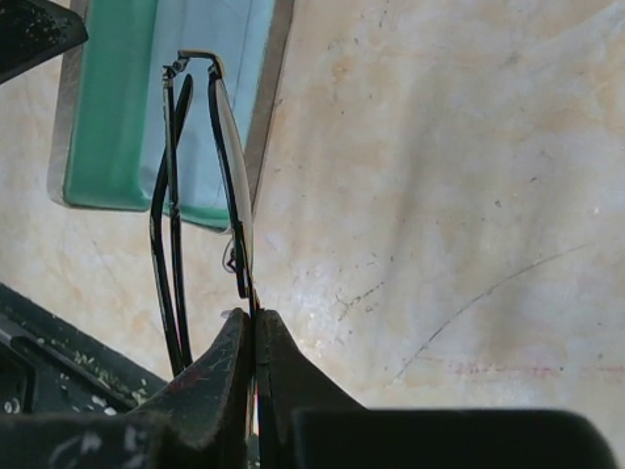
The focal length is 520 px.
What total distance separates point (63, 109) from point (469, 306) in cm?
22.1

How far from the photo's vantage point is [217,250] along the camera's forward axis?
0.310 meters

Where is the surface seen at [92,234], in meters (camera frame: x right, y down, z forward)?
(-0.166, 0.000, 0.376)

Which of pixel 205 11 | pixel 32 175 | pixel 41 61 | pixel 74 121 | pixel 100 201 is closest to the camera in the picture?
pixel 41 61

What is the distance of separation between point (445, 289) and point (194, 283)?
157 mm

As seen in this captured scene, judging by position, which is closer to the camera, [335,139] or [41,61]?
[41,61]

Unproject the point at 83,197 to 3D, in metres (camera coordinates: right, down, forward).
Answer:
(-0.124, -0.020, 0.269)

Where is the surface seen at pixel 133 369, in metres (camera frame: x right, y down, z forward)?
(-0.131, 0.099, 0.364)

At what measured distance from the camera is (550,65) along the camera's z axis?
0.718 feet

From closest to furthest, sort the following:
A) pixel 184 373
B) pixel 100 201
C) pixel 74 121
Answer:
pixel 184 373 → pixel 74 121 → pixel 100 201

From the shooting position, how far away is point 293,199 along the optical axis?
0.282 meters

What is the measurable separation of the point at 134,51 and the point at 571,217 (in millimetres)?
237

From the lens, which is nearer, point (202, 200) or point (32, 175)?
point (202, 200)

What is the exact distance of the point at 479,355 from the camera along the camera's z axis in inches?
9.08

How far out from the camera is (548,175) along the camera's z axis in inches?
8.60

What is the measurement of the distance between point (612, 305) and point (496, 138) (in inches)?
3.19

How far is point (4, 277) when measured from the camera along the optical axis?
1.459 feet

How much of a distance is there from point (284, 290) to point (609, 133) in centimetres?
16.7

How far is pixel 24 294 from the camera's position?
42.6 centimetres

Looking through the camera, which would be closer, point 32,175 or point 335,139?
point 335,139

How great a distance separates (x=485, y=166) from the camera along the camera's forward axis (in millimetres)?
231

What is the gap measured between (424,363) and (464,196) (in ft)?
0.258

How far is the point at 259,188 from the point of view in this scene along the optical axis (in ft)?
0.968
